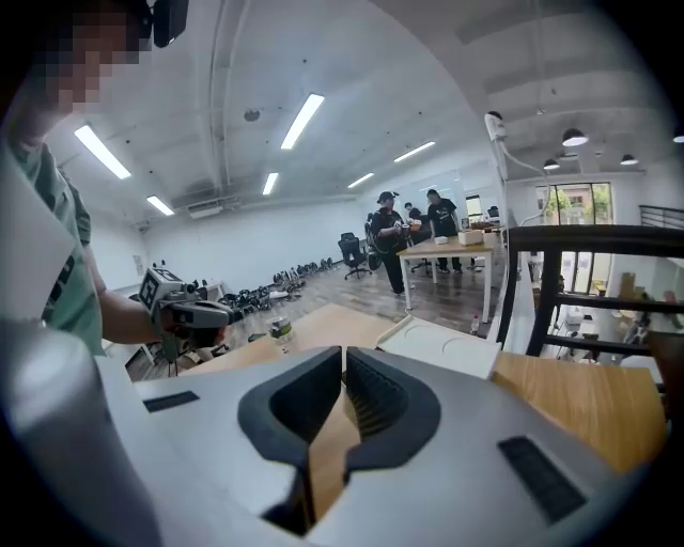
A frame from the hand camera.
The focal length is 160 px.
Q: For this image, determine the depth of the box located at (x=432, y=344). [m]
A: 0.310 m.
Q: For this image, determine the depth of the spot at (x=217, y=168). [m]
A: 2.622 m.
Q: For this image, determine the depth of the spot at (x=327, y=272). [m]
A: 5.291 m.
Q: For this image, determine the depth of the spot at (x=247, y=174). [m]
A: 3.874 m.
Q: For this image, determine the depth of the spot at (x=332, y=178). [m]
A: 5.864 m.
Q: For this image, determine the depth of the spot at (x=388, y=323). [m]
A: 0.556 m.
